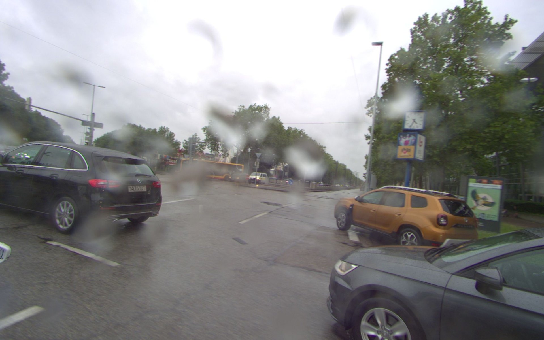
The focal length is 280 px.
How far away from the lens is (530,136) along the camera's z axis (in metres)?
20.6

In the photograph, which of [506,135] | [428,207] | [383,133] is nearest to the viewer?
[428,207]

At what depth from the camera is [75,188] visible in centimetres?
469

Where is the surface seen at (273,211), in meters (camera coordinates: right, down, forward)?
(0.02, 1.31, 11.31)

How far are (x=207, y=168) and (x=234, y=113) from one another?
17932 mm

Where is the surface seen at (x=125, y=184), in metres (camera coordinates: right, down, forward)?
(-2.60, 0.12, 4.91)

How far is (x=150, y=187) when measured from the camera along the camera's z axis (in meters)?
5.41

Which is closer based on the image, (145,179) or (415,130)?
(145,179)

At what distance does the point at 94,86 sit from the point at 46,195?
124 feet

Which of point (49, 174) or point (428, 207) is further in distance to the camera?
point (428, 207)

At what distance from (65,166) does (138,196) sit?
5.89 ft

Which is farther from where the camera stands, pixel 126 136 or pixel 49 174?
pixel 126 136

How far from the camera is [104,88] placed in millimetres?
36186

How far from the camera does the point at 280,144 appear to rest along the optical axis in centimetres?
6171

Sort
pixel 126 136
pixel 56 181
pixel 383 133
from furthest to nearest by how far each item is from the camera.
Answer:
pixel 126 136 > pixel 383 133 > pixel 56 181

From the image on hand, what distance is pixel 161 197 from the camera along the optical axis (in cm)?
558

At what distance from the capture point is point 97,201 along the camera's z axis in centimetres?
464

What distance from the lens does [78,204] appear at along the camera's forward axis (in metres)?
4.69

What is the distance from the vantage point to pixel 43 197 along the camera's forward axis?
4940mm

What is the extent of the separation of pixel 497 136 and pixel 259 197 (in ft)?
57.6

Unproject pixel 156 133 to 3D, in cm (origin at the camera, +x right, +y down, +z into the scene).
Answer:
(-2610, -941, 6251)

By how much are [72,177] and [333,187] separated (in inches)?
2385

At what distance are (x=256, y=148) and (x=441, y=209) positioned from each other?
60.9 metres
